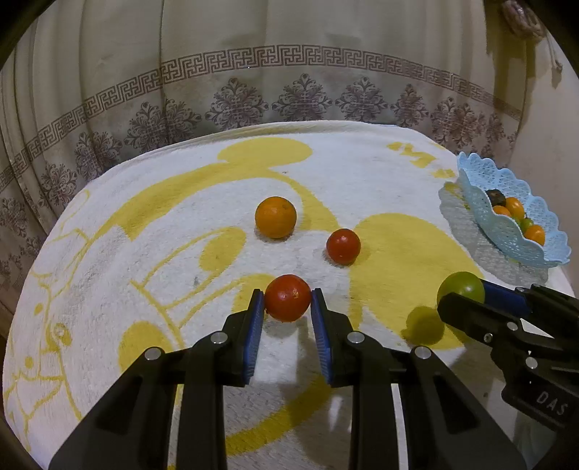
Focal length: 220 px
> Answer false or true: the red tomato at pixel (x=288, y=294) is to the left of the green tomato at pixel (x=463, y=283).
true
> A helper must lay a rope straight from the camera to one object. Which requires the longest rope, the green tomato at pixel (x=463, y=283) or the orange at pixel (x=276, y=216)?
the orange
> A rangefinder aimed at the orange at pixel (x=276, y=216) accidentally measured the green tomato at pixel (x=463, y=283) instead. Is the resulting reading for the orange at pixel (x=276, y=216) too high or too low?
too low
> Suppose the arm on whichever side of the frame is closer handles the cloth at pixel (x=157, y=250). Is that the left-side arm?
yes
